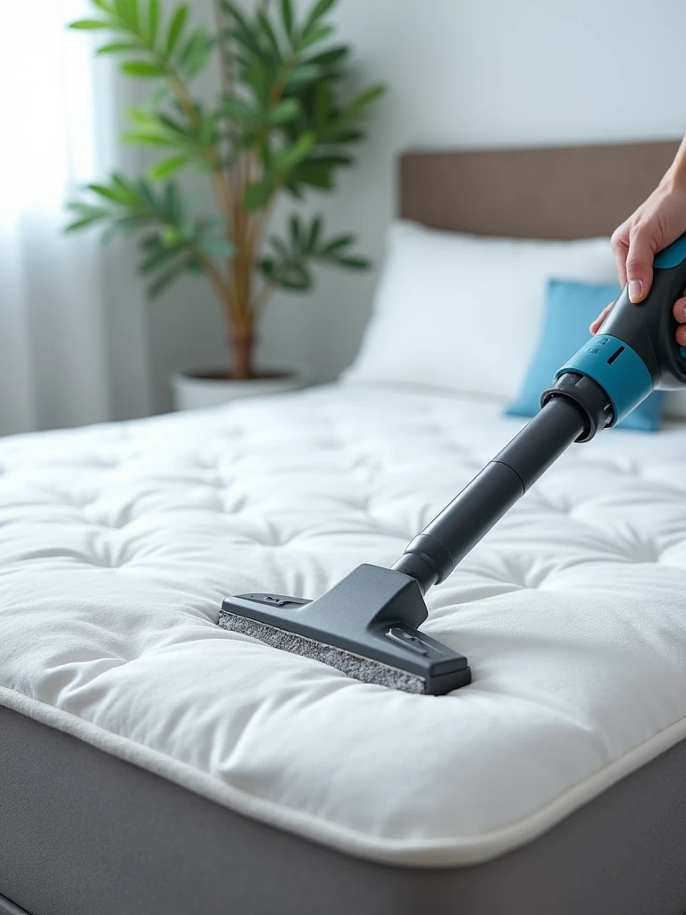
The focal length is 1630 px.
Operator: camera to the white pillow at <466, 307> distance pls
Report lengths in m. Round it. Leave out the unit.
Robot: 3.3
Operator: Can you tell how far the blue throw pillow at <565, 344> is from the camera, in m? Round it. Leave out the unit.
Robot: 3.0
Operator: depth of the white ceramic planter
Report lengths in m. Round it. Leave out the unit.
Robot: 3.7
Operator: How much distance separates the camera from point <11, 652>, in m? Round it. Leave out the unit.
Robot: 2.0
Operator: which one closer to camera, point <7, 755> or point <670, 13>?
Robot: point <7, 755>
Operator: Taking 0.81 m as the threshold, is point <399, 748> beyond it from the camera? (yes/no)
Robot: Yes.
